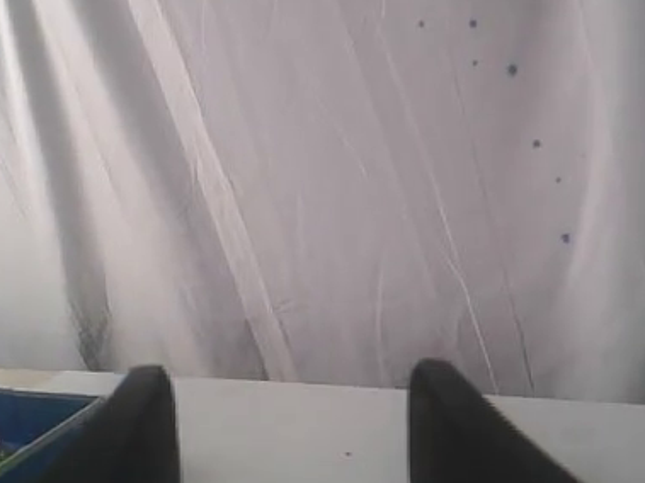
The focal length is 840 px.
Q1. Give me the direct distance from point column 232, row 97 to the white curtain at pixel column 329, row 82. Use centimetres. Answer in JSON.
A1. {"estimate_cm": 16.2}

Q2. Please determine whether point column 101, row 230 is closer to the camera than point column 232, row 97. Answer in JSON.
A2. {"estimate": false}

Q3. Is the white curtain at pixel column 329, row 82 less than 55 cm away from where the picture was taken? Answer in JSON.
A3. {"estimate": false}

